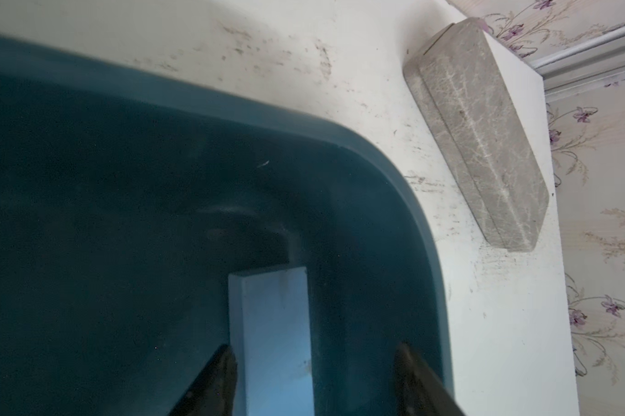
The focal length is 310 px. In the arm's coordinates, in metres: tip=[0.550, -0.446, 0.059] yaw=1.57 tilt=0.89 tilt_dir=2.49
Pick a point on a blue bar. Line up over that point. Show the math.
Blue bar: pixel (271, 356)
Spot straight below the gripper: (276, 339)
Gap right in the image ≈ -0.002 m
Gap up in the image ≈ -0.005 m
Image right, in the arm's axes = (cos(yaw), sin(yaw)) = (cos(1.57), sin(1.57)) = (0.001, 1.000)
Image up, in the arm's axes = (-sin(yaw), cos(yaw)) = (-1.000, 0.001)
Move = gap right × image right + gap up × image up = -0.002 × (0.001, 1.000) + (-0.005) × (-1.000, 0.001) = (0.005, -0.002) m
New position = tip + move = (0.550, -0.446) + (0.005, -0.002) = (0.555, -0.448) m
Length of the move = √(0.005² + (-0.002)²) = 0.005 m
Lined up before the move (within 0.02 m)? 0.005 < 0.02, so yes
